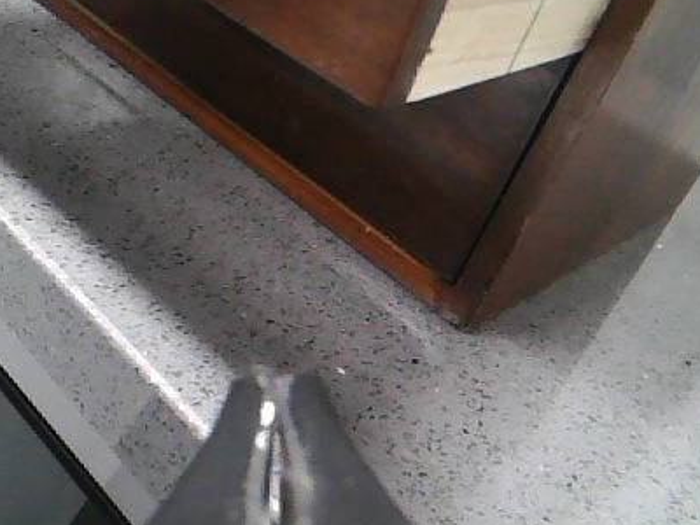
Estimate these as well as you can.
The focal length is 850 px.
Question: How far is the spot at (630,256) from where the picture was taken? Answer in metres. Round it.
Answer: About 0.46m.

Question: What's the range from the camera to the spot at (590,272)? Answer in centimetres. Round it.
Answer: About 43cm.

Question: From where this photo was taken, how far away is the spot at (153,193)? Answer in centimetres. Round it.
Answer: About 34cm.

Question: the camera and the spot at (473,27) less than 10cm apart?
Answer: No.

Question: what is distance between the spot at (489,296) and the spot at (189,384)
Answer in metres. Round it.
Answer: About 0.12m.

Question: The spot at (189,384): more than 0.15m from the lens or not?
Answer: Yes.

